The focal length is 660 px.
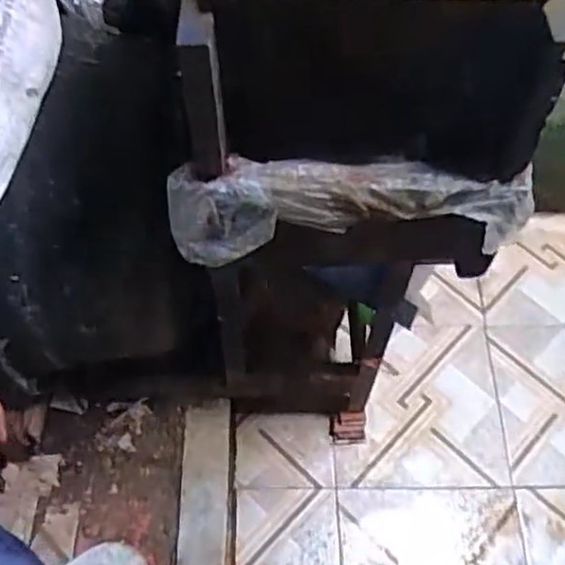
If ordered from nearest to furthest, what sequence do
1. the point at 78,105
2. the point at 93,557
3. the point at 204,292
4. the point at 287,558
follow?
the point at 78,105
the point at 204,292
the point at 93,557
the point at 287,558

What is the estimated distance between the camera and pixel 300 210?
752 millimetres

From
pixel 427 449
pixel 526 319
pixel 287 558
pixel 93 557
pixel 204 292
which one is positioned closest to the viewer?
pixel 204 292

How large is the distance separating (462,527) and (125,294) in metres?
0.910

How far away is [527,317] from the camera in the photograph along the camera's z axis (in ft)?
5.519

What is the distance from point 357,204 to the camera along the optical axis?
0.745 meters

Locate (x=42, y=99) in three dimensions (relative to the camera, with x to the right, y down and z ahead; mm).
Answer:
(-336, -257, 924)

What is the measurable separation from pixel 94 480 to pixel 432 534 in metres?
0.728

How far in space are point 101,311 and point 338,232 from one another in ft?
1.416

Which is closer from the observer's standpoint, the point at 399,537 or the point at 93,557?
the point at 93,557

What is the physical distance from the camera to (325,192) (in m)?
0.733

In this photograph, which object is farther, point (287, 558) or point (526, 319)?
point (526, 319)

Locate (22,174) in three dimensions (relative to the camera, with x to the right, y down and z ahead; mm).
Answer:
(-354, -146, 895)

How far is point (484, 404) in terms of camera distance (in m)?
1.566

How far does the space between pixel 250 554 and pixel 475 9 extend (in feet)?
3.714

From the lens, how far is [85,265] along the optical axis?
97.1 centimetres

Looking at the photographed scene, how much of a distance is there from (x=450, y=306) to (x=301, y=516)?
64.2 centimetres

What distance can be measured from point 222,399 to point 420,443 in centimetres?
48.5

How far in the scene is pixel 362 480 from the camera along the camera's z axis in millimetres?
1463

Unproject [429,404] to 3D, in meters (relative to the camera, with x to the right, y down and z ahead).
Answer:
(0.350, 0.290, 1.556)

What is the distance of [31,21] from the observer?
94.7cm

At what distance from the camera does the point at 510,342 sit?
1641mm

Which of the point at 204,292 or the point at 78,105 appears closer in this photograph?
the point at 78,105
